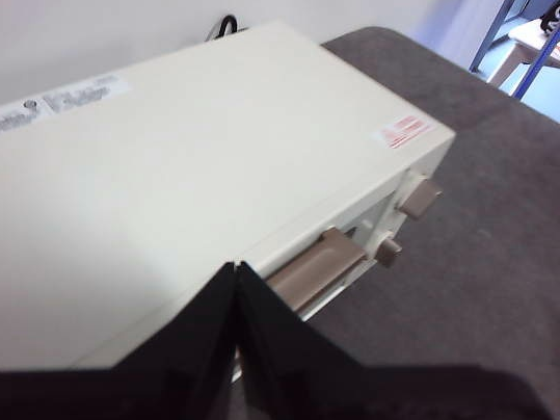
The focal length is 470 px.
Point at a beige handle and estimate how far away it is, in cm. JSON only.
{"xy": [302, 280], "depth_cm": 27.3}
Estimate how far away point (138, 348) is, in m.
0.085
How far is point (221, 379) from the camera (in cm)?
10.1
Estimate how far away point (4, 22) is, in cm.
47.5
